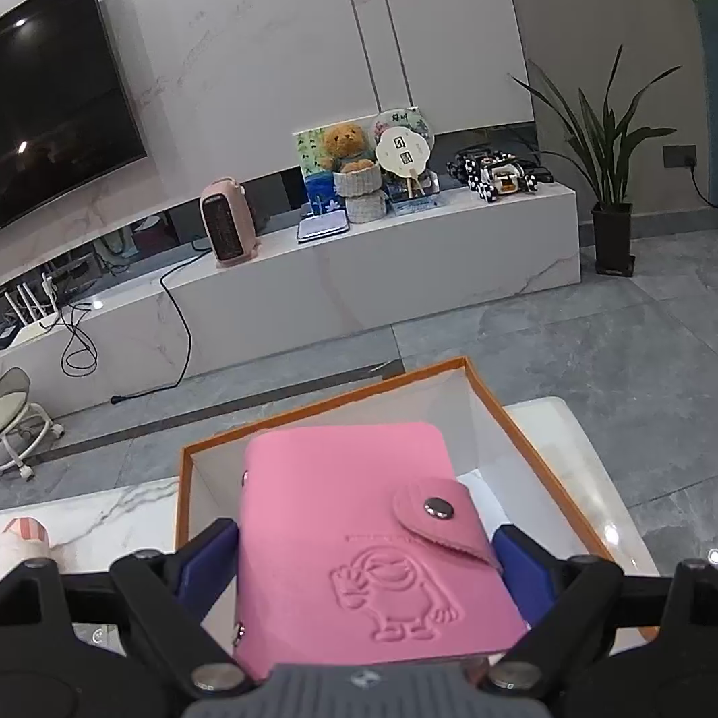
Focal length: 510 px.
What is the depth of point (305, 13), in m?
1.134
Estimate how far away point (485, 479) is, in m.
0.402
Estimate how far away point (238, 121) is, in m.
1.318
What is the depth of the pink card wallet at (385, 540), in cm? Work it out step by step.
True size ≈ 6.6 cm
Opposite edges: (238, 555), (485, 531)
Size in the image = √((485 − 238)² + (555 − 531)²) = 248 px
Depth = focal length × true size / size in the image = 510 × 6.6 / 248 = 13.6 cm
